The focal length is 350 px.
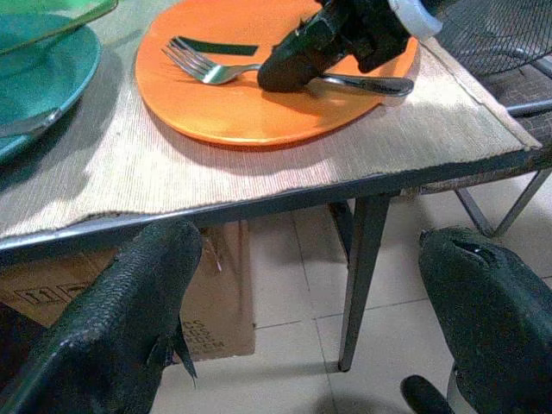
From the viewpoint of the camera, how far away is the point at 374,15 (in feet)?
0.538

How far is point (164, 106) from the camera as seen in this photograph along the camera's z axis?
239 millimetres

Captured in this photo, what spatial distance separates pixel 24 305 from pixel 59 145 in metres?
0.390

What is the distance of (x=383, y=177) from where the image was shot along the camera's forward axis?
20.0 centimetres

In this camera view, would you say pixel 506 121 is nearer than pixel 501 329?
No

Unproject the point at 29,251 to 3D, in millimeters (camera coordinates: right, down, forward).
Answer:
(-141, 25, 197)

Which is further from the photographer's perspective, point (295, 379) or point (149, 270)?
point (295, 379)

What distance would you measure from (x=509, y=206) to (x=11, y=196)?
1.059 metres

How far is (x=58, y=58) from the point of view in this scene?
0.278m

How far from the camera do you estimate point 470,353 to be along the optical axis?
0.074m

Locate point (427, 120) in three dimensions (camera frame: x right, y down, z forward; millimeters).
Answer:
(94, -55, 220)

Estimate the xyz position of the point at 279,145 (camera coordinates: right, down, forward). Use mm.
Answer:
(0, -38, 219)

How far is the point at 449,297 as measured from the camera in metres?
0.083

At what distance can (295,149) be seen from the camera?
0.216m

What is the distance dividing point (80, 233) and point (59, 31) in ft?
0.600

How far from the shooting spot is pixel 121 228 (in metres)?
0.196

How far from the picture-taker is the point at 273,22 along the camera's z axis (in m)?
0.304

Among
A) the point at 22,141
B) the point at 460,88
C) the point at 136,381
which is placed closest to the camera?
the point at 136,381

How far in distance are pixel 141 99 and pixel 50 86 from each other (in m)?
0.074

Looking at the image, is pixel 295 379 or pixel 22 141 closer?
pixel 22 141

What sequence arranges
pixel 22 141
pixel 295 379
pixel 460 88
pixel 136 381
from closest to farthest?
pixel 136 381 < pixel 22 141 < pixel 460 88 < pixel 295 379

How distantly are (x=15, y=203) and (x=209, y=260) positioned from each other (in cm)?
28.6

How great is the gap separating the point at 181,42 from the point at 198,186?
155 mm
